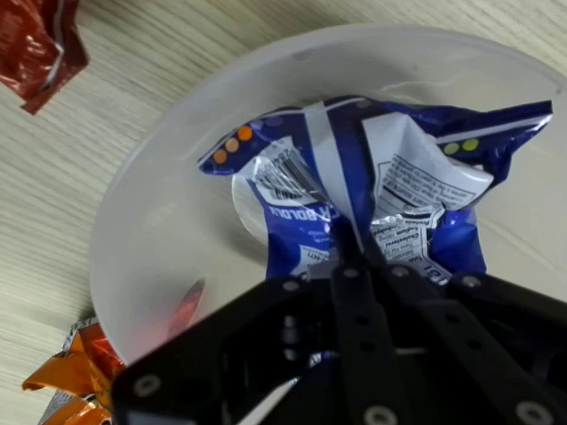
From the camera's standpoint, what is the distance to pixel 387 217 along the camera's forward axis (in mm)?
148

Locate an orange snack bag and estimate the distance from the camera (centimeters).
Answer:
(82, 384), 23.3 centimeters

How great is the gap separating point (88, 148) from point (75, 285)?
0.095m

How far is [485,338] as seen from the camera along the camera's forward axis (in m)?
0.094

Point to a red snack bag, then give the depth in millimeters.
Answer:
[2,48], 138 millimeters

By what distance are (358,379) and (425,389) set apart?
18 millimetres

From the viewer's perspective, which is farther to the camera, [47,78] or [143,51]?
[143,51]

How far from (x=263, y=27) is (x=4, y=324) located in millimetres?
251

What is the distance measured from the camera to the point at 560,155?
0.775 feet

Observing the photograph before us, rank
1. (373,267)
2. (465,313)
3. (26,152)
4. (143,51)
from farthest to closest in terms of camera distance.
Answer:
(26,152) → (143,51) → (373,267) → (465,313)

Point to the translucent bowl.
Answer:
(145,200)

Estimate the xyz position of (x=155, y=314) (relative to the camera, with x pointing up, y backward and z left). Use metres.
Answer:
(-0.054, -0.226, 0.067)

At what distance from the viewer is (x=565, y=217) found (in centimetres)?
26.0

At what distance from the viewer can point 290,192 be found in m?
0.150

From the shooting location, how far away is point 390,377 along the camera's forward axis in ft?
0.262

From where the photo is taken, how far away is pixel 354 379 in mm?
79

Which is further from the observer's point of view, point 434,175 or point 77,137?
point 77,137

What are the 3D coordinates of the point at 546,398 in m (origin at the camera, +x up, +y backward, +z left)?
(-0.032, -0.075, -0.045)

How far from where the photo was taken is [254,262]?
0.254 metres

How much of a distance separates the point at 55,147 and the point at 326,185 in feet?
0.511
